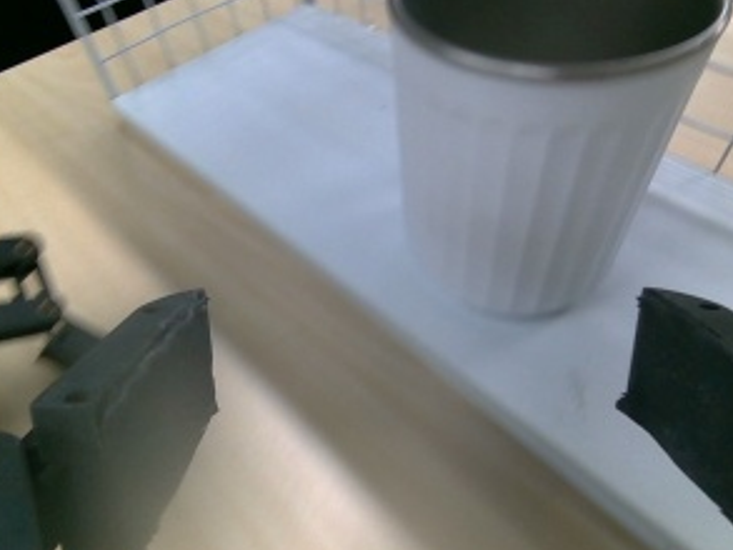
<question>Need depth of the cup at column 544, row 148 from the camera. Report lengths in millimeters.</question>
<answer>134 mm</answer>
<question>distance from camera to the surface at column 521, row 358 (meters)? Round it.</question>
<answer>0.19 m</answer>
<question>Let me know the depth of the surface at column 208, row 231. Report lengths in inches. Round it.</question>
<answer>10 in</answer>
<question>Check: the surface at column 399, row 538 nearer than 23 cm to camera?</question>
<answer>yes</answer>
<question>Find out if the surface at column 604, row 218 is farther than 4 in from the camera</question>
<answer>yes</answer>
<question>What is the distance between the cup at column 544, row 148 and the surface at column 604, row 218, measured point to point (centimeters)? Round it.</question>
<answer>4 cm</answer>
